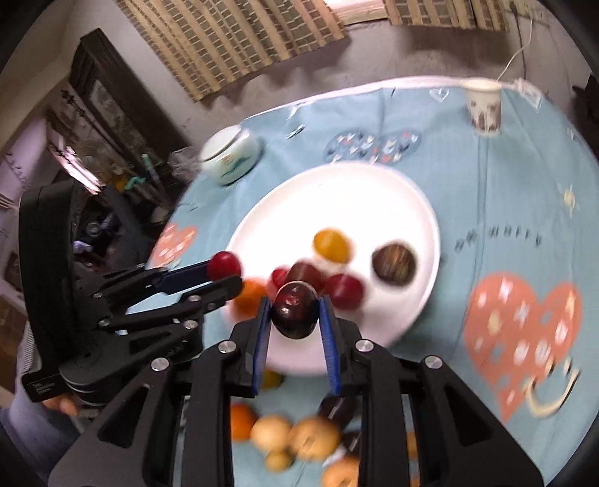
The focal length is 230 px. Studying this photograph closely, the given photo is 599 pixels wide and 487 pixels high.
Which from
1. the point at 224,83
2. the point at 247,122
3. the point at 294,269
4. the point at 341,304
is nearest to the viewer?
the point at 341,304

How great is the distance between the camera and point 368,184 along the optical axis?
0.881 feet

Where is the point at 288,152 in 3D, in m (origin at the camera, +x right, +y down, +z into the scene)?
(-0.017, -0.177, 0.418)

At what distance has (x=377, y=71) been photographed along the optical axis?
2.376 ft

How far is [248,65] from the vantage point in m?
0.816

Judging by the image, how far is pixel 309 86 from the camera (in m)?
0.895

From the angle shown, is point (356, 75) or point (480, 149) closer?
point (480, 149)

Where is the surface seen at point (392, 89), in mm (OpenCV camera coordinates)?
(203, -331, 378)

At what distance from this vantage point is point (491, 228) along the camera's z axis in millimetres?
182

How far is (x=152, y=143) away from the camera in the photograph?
1.224 m

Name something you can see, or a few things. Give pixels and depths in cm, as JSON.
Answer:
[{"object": "dark maroon plum-like fruit", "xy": [294, 310], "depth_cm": 10.9}, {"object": "orange fruit", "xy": [249, 296], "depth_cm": 23.3}, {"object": "cloth", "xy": [399, 406], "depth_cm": 4.7}]

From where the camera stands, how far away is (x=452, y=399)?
0.048 meters

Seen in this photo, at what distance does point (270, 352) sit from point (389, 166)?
282 mm

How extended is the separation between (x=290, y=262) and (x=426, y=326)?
0.564ft

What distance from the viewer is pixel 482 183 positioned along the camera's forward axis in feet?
0.684

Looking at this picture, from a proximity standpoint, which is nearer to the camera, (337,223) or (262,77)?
(337,223)

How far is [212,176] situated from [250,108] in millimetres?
886

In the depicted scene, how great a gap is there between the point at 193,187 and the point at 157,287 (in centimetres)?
44.4
